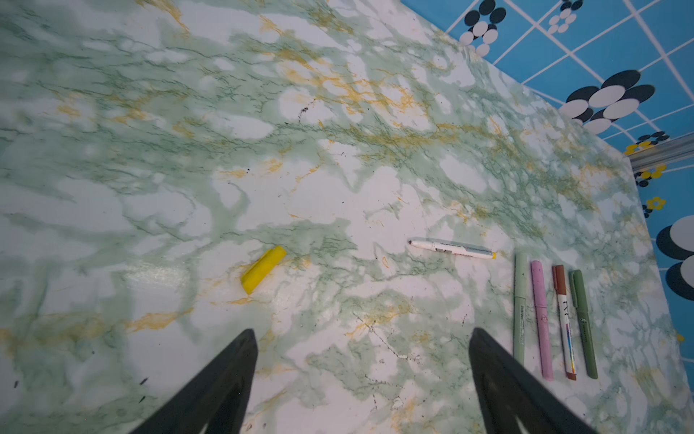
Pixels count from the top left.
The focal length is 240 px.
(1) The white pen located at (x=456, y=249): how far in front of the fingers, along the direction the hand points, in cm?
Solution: 17.0 cm
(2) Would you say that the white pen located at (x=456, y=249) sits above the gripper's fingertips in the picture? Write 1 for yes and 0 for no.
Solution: 1
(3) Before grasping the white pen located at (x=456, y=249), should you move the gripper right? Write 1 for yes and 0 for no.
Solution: 1
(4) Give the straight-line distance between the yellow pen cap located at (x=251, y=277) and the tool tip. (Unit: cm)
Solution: 13.0 cm
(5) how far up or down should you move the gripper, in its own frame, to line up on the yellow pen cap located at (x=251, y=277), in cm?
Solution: Down 4.8 cm
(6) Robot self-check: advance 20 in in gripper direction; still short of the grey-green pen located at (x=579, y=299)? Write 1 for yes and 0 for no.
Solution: 0
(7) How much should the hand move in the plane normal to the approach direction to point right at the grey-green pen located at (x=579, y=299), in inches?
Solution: Right 13.0 in, down 7.7 in
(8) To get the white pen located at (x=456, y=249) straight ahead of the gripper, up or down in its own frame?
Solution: Down
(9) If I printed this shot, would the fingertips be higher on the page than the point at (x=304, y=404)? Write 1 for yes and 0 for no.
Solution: 1
